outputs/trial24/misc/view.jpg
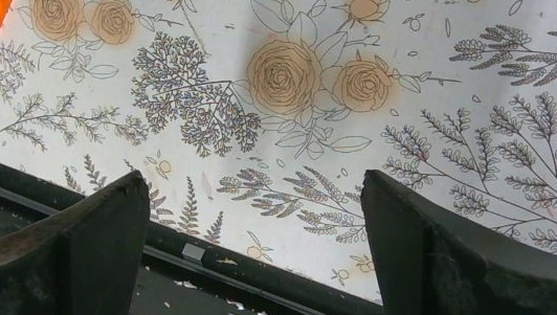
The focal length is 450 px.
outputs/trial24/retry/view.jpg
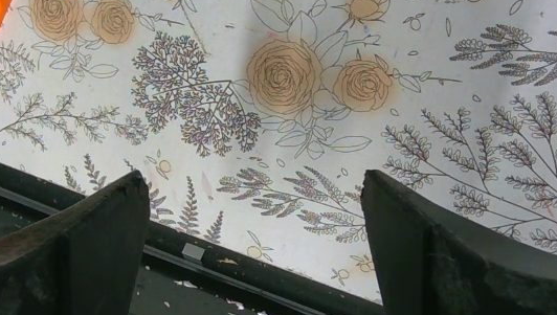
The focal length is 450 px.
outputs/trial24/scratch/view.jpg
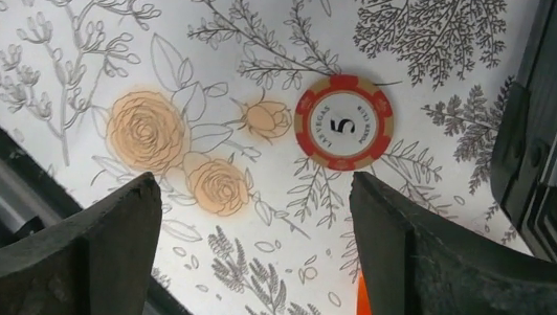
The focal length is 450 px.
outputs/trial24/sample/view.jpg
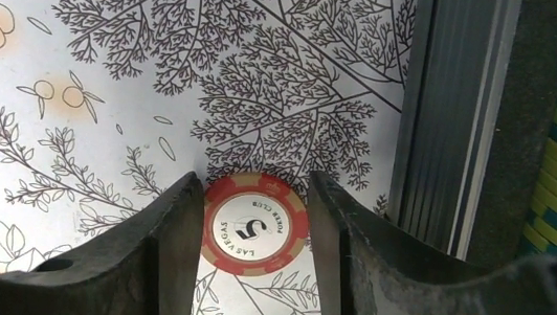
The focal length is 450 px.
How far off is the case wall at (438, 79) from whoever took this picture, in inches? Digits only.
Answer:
4.4
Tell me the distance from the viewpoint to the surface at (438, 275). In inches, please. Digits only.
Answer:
2.8
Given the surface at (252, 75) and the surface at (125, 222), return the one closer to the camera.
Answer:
surface at (125, 222)
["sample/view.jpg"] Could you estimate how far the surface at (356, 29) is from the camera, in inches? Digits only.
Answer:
5.3
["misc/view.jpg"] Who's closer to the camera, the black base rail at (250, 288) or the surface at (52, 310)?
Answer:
surface at (52, 310)
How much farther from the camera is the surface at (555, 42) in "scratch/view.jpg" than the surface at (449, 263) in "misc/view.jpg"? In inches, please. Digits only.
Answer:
1.9
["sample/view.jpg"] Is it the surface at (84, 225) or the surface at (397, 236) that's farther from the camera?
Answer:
surface at (84, 225)
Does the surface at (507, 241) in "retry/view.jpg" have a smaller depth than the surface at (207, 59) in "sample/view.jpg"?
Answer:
yes
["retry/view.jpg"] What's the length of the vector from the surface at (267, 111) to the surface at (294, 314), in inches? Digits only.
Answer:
4.8
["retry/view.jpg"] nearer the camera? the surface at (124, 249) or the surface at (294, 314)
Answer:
surface at (124, 249)
